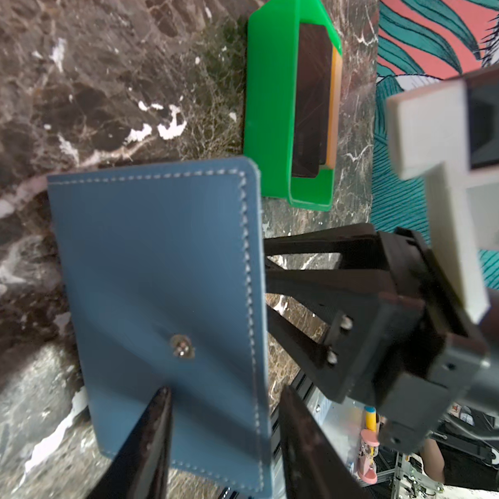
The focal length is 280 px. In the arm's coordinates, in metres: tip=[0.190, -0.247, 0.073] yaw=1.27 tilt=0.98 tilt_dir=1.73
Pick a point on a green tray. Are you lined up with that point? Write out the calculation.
Green tray: pixel (274, 21)
Spot straight below the gripper: (220, 402)
Gap right in the picture ≈ 0.096 m
Gap up in the picture ≈ 0.171 m
Picture right, in the arm's axes = (cos(yaw), sin(yaw)) = (cos(1.27), sin(1.27)) = (0.296, 0.955)
Picture up, in the arm's axes = (-sin(yaw), cos(yaw)) = (-0.955, 0.296)
Move = gap right × picture right + gap up × picture up = 0.096 × (0.296, 0.955) + 0.171 × (-0.955, 0.296) = (-0.135, 0.142) m
New position = tip + move = (0.190, -0.247) + (-0.135, 0.142) = (0.055, -0.105) m
Distance to move = √((-0.135)² + 0.142²) = 0.196 m
Lined up (within 0.02 m)? 0.196 ≥ 0.02, so no
